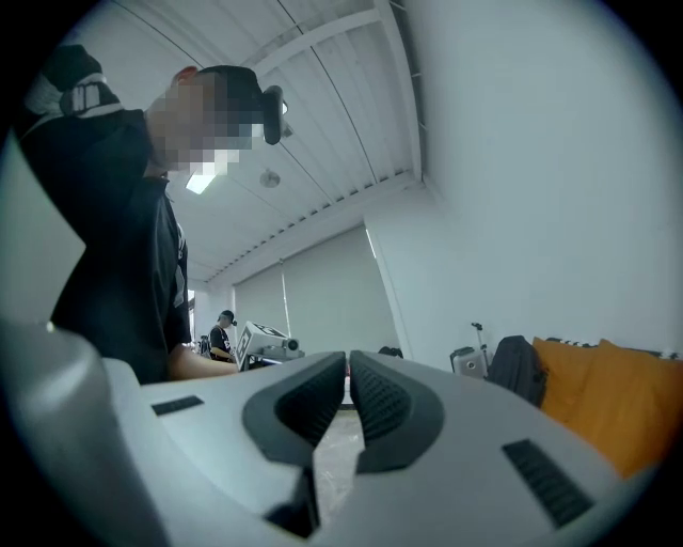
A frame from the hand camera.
Out of pixel (x=418, y=338) and pixel (x=291, y=214), which is closer in?
A. pixel (x=418, y=338)
B. pixel (x=291, y=214)
A. pixel (x=418, y=338)
Which is nearer in depth, pixel (x=313, y=246) or pixel (x=400, y=142)?
A. pixel (x=400, y=142)
B. pixel (x=313, y=246)
A. pixel (x=400, y=142)
Pixel (x=335, y=282) is how far from pixel (x=329, y=218)?
A. 3.1 ft
B. 1.7 ft
A. 3.1 ft
Is pixel (x=329, y=218) further back in the scene than pixel (x=295, y=268)?
A. No
B. Yes
A. No
Distance from pixel (x=313, y=246) to pixel (x=400, y=142)?
A. 3.1 ft
B. 6.4 ft
C. 1.5 ft
B. 6.4 ft
Along the viewing direction, how far away is pixel (x=335, y=282)?
A. 12.6 ft
B. 7.7 ft
B. 7.7 ft
Between pixel (x=291, y=214) and pixel (x=295, y=268), how far is it?
A. 1.4 ft
B. 3.0 ft
B. 3.0 ft
